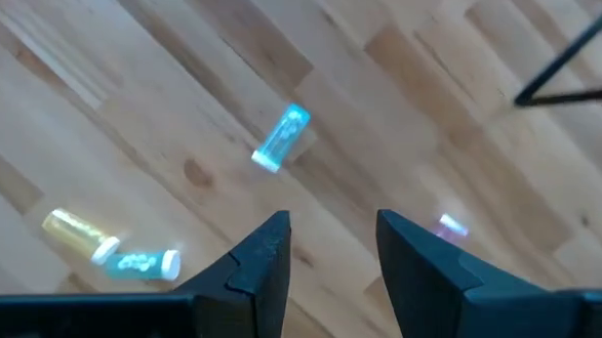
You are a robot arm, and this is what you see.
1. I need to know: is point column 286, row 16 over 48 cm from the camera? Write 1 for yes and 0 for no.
0
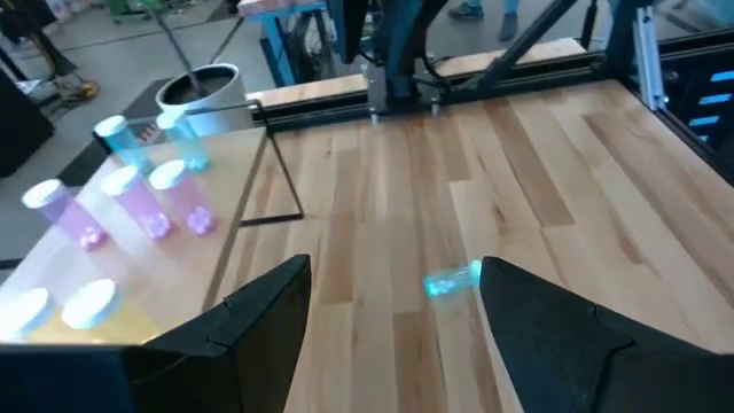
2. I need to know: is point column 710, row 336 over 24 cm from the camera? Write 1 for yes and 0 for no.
1
